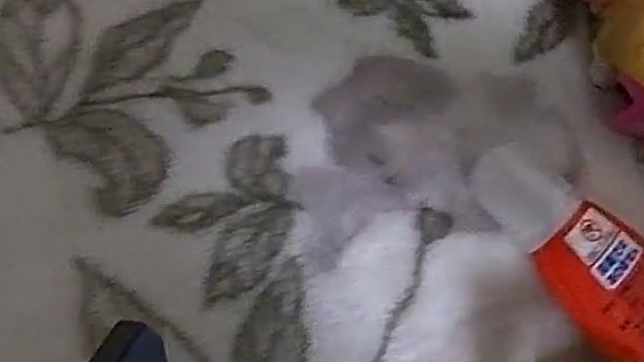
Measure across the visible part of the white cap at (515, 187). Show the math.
True size ≈ 2.5 cm
Edge pixels: (483, 155), (558, 230)
Size in the image = √((558 − 483)² + (230 − 155)²) = 106 px
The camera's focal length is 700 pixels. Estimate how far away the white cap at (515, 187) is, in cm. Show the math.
Depth = focal length × true size ÷ size in the image = 700 × 2.5 ÷ 106 = 16.5 cm
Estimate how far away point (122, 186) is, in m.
0.160
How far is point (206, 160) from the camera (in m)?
0.166
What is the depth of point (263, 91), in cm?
17.3
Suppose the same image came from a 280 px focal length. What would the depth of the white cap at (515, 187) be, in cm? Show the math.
Depth = focal length × true size ÷ size in the image = 280 × 2.5 ÷ 106 = 6.6 cm
